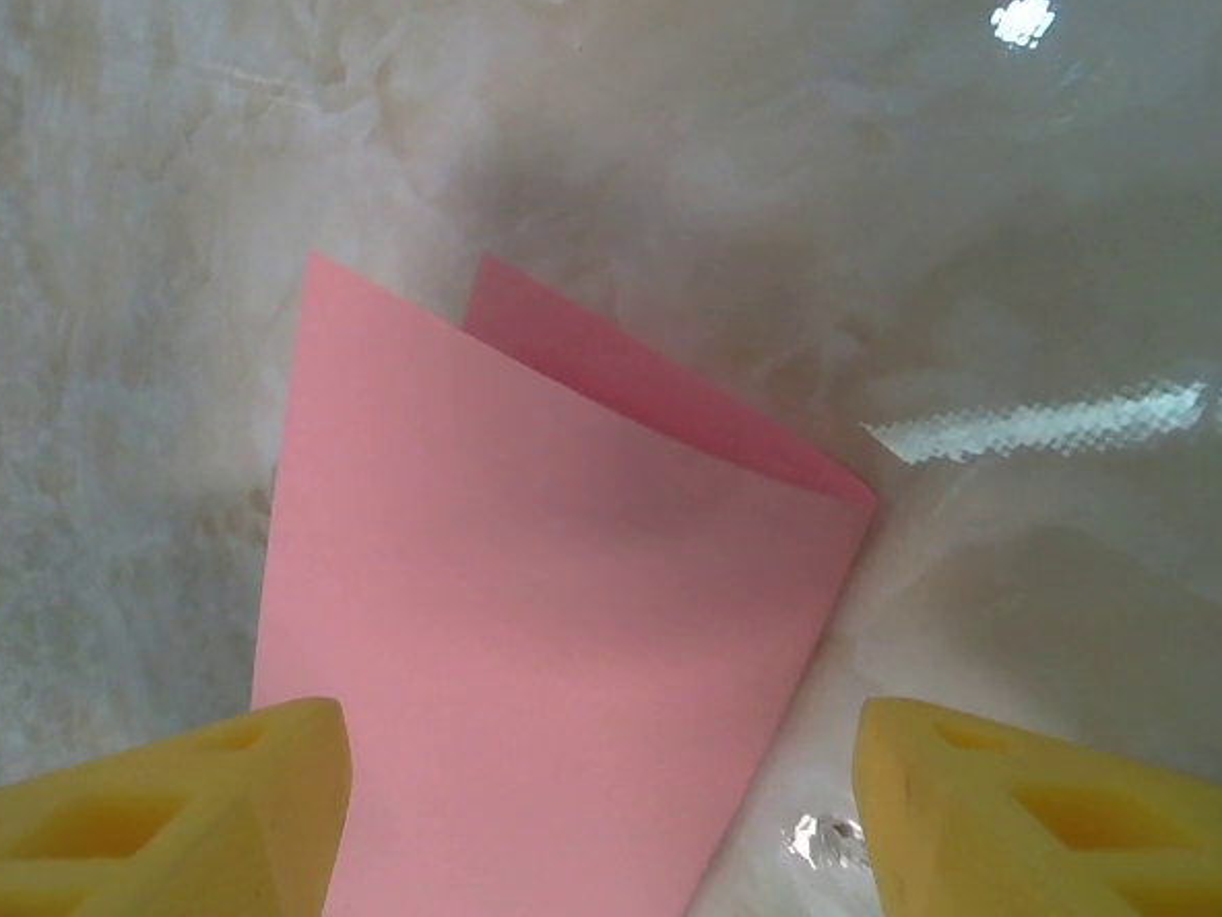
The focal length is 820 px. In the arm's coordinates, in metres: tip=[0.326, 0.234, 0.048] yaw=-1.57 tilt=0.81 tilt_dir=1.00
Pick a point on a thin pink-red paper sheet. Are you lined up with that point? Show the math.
Thin pink-red paper sheet: pixel (554, 571)
Going straight down, the gripper lands at: (770, 656)
Error right in the image ~ -0.038 m
Error up in the image ~ 0.009 m
Image right, in the arm's axes = (cos(yaw), sin(yaw)) = (cos(-1.57), sin(-1.57)) = (0.001, -1.000)
Image up, in the arm's axes = (-sin(yaw), cos(yaw)) = (1.000, 0.001)
Move = error right * image right + error up * image up = -0.038 * (0.001, -1.000) + 0.009 * (1.000, 0.001) = (0.009, 0.038) m
New position = tip + move = (0.326, 0.234) + (0.009, 0.038) = (0.335, 0.272) m
Length of the move = sqrt(0.009**2 + 0.038**2) = 0.039 m
Lined up (within 0.02 m)? 0.039 >= 0.02, so no
